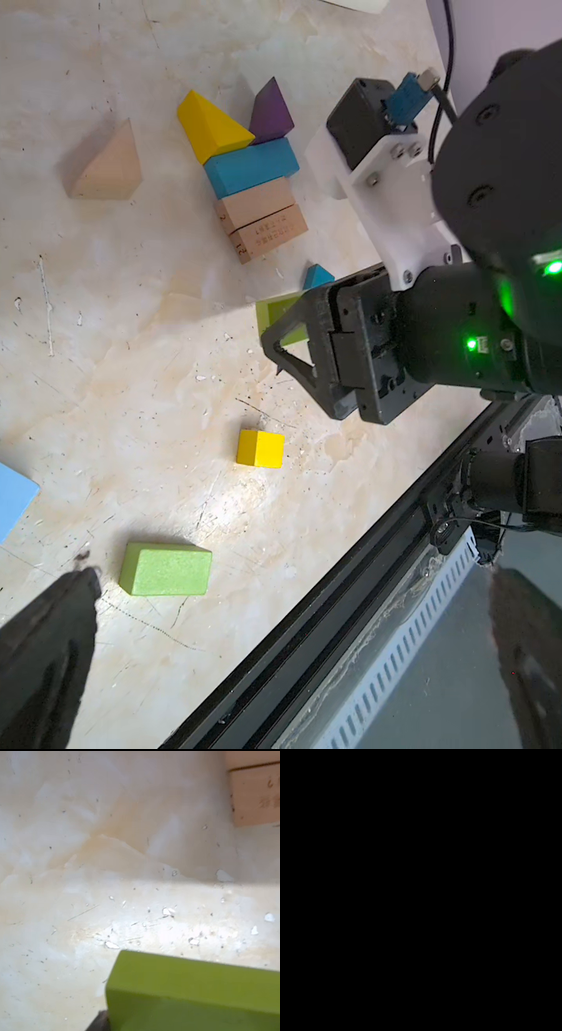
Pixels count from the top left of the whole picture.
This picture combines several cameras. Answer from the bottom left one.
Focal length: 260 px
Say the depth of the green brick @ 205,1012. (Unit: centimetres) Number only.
7.9
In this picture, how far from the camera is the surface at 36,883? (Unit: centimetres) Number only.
16.6
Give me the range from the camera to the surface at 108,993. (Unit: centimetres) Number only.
8.5
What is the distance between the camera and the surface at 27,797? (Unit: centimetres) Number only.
15.2
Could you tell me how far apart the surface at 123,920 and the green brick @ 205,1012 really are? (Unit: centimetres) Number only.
8.9
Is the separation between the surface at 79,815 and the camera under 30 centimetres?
Yes.
